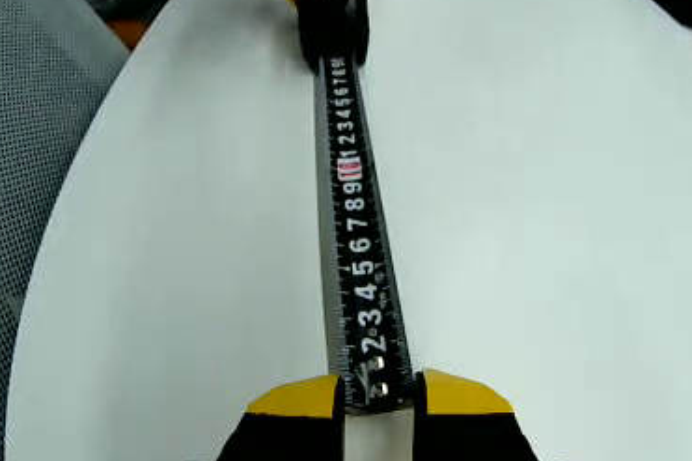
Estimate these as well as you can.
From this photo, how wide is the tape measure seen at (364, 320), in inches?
1.0 in
